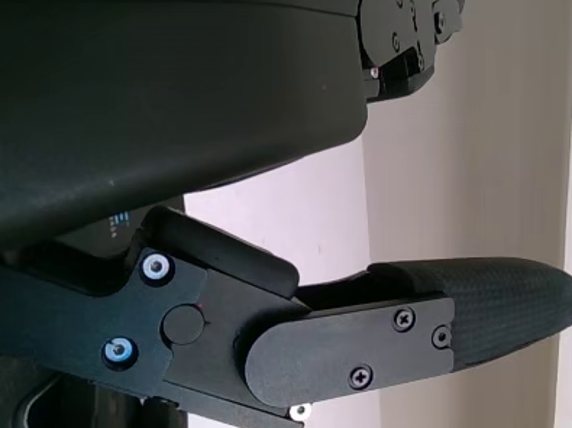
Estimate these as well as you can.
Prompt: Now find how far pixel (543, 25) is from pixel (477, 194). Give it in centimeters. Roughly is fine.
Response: That's roughly 14 cm.

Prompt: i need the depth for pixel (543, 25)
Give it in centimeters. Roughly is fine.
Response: Somewhere near 44 cm.

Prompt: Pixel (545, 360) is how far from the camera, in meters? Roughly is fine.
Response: That's 0.50 m.

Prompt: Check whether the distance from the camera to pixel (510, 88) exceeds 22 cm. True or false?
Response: True

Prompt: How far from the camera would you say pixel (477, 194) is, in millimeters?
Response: That's 492 mm.

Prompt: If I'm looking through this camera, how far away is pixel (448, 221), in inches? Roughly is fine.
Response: Somewhere near 20 in.

